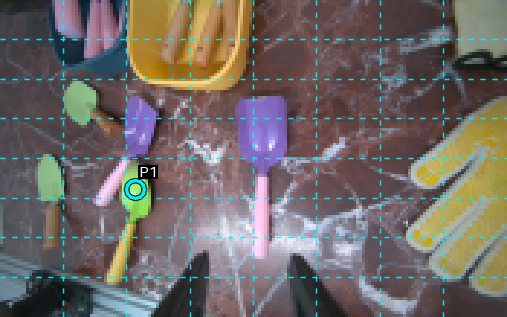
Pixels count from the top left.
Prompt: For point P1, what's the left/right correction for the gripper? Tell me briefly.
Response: 8.3 inches left, more or less.

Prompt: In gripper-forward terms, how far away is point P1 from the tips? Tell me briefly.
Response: 8.3 inches or so.

